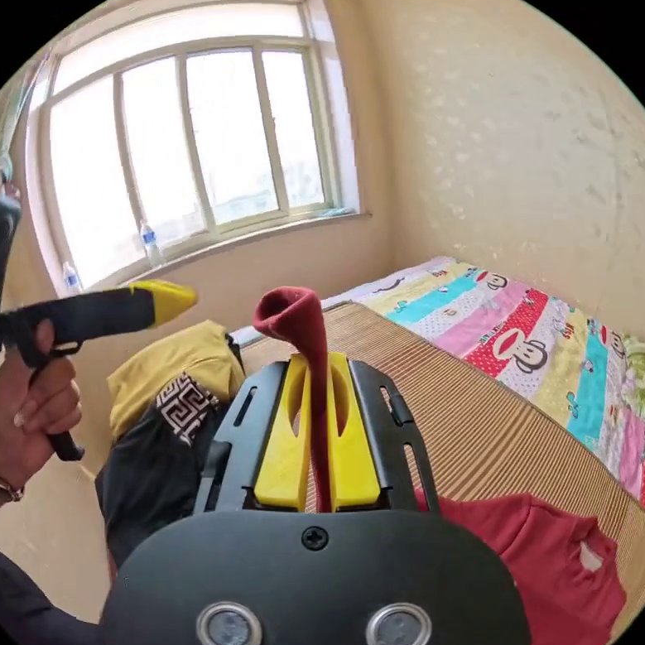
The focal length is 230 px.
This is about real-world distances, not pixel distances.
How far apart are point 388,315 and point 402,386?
383mm

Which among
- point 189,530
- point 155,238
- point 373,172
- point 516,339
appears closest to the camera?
point 189,530

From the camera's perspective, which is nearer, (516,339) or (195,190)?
(516,339)

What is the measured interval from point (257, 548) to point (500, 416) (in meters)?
0.595

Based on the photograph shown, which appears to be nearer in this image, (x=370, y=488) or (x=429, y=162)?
(x=370, y=488)

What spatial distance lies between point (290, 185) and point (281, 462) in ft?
5.618

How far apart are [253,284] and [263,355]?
0.718 meters

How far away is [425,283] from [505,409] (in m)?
0.761

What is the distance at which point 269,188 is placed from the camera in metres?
1.379

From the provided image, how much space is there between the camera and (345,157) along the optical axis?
4.509 feet

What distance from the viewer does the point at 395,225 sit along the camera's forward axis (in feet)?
5.352

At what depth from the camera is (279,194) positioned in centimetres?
140.7

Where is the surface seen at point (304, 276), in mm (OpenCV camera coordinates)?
(-112, -285, 1441)

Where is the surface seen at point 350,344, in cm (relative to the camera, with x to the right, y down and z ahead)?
(9.1, 6.8, 74.6)

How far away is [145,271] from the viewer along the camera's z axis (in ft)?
3.489

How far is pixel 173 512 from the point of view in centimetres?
24.8

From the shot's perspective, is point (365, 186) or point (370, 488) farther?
point (365, 186)

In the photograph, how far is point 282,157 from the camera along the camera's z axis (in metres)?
1.359

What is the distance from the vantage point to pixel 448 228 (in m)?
1.278

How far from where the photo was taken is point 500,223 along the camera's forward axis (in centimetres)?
97.5

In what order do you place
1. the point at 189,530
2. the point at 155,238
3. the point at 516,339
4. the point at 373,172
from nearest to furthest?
the point at 189,530
the point at 516,339
the point at 155,238
the point at 373,172

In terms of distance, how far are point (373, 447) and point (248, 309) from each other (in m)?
1.347

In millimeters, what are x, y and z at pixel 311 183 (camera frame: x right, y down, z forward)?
(-71, -998, 1525)
